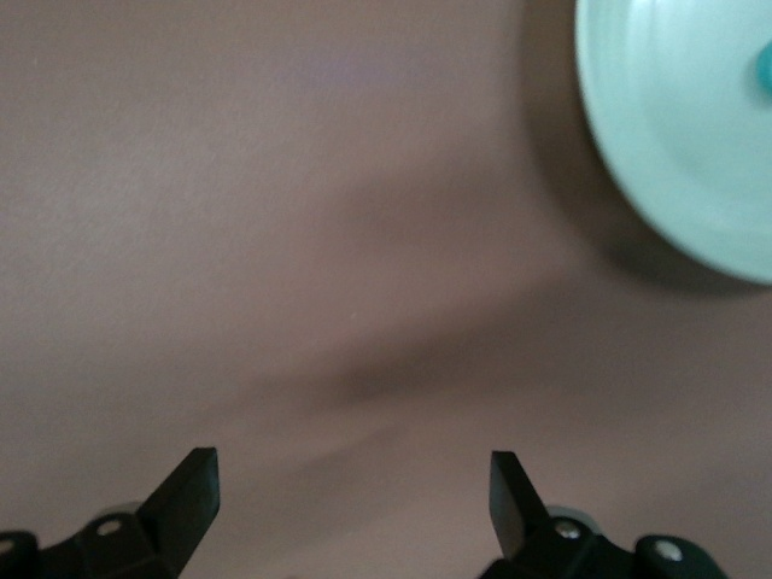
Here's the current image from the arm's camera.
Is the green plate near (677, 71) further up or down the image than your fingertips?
up

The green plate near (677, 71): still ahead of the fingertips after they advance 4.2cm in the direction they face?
nope

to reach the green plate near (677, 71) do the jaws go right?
yep

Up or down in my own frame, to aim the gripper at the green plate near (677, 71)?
up

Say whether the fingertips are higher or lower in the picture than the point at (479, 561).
higher

